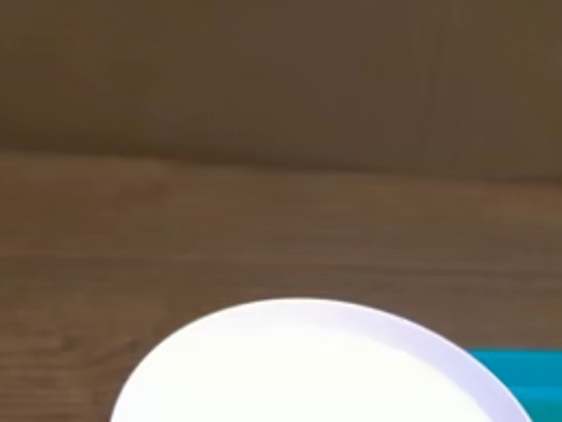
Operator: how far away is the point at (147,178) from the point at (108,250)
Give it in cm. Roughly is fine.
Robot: My estimate is 12 cm.
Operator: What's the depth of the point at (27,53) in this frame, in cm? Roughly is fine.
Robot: Somewhere near 59 cm.
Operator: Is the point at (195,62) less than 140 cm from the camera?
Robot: Yes
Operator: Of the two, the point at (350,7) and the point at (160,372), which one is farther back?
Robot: The point at (350,7) lies farther out.
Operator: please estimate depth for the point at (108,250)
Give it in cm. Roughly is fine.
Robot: I'd say 48 cm.
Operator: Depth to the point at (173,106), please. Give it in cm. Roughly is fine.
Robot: That's 61 cm.
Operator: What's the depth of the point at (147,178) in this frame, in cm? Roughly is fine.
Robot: Roughly 58 cm.
